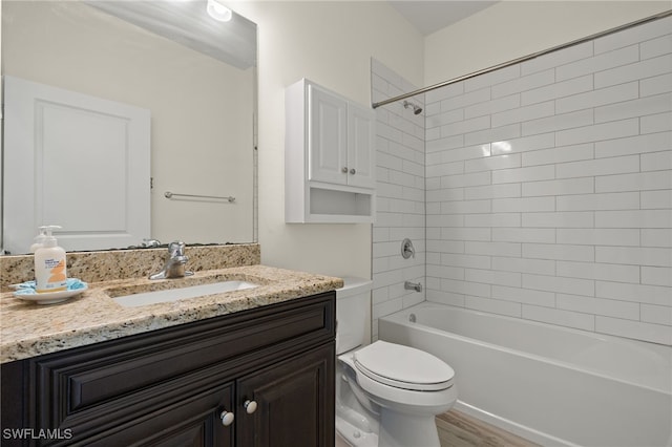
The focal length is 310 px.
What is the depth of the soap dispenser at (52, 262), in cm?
77.0
